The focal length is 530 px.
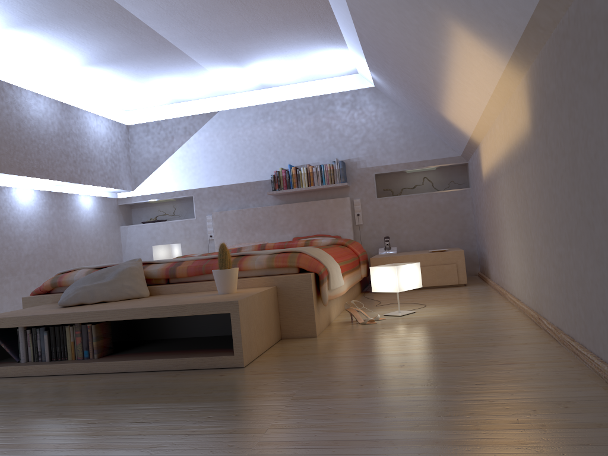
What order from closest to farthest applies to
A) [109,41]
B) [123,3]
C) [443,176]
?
[123,3], [109,41], [443,176]

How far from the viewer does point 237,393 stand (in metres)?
1.98

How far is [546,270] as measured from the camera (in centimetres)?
248

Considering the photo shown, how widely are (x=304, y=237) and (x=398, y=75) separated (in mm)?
2128

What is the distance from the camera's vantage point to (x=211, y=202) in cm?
635

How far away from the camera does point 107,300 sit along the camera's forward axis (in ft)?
9.77

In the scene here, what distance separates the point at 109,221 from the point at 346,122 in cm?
309

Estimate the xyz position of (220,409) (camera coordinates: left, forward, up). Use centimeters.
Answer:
(28, 179, -62)

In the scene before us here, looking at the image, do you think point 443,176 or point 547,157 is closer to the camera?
point 547,157

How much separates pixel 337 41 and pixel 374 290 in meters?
2.59

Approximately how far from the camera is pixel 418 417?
1536 millimetres

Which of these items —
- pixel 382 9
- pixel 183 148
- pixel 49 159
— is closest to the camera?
pixel 382 9

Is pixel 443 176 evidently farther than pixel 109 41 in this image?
Yes

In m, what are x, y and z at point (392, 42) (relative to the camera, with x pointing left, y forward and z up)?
(-0.63, 3.76, 1.32)

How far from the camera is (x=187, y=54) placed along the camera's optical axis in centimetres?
490

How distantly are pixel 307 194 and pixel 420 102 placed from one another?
178 centimetres

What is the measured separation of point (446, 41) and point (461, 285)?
2558 mm

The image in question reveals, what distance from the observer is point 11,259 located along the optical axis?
4.83m

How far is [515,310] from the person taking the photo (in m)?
3.22

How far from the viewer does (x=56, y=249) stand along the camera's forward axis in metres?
5.42

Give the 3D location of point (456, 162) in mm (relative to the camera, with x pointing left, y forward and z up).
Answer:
(-1655, 5723, 713)

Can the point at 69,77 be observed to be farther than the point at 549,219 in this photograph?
Yes

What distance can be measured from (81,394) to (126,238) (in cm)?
463
